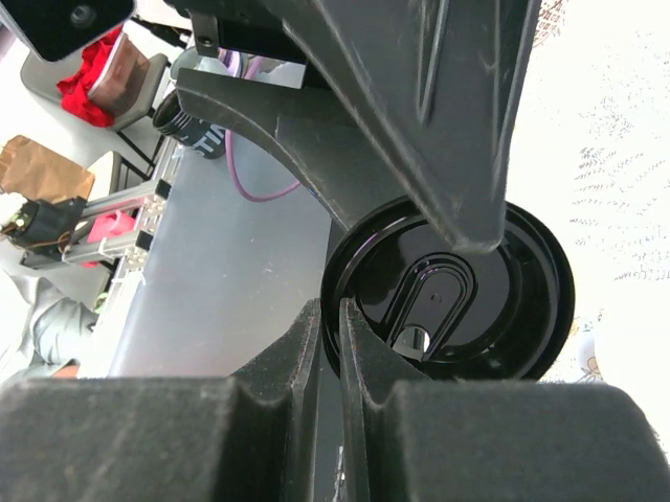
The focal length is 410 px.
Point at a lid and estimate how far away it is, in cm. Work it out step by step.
Pixel: (487, 316)
Opposite edges: (323, 283), (574, 296)
Apparent span = √((574 - 323)² + (296 - 283)²) = 251 px
Actual span ≈ 9.7 cm
Distance from the camera = focal length · actual span / apparent span = 410 · 9.7 / 251 = 15.8 cm
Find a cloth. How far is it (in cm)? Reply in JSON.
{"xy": [75, 88], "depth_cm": 230.1}
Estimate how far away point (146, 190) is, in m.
0.774
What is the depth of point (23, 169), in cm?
154.6
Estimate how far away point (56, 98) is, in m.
2.341
